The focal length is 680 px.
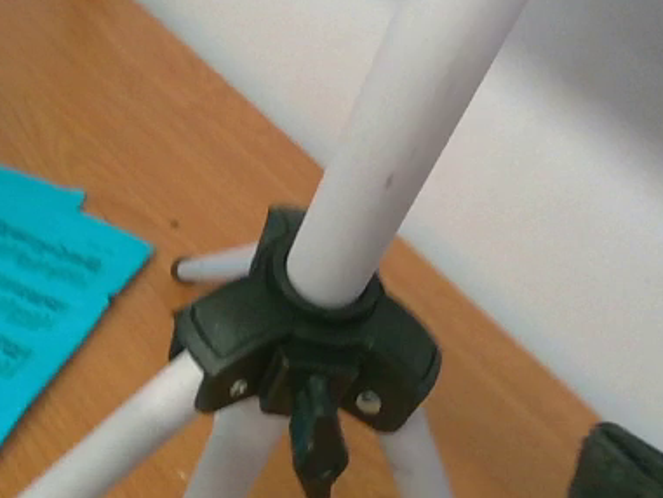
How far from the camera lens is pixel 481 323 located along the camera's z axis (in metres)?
0.556

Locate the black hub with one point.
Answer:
(303,352)

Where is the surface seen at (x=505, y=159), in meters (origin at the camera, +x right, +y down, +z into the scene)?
(0.128, -0.067, 0.518)

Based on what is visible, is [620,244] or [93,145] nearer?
[620,244]

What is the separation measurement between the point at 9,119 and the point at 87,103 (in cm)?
7.2

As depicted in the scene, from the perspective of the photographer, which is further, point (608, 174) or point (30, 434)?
point (608, 174)

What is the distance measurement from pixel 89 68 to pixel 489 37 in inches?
21.47

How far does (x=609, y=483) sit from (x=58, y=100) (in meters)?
0.573

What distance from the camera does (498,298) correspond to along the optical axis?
56.4cm

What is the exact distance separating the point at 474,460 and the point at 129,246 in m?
0.274

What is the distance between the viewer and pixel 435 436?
0.463 m

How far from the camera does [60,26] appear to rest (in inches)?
25.43

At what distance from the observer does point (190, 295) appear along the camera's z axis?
0.472 metres

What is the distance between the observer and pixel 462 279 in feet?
1.910

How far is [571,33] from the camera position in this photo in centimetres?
45.4

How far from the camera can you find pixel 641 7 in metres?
0.422

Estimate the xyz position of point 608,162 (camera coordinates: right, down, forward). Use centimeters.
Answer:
(18.3, -5.8, 46.8)

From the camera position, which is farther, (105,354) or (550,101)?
(550,101)
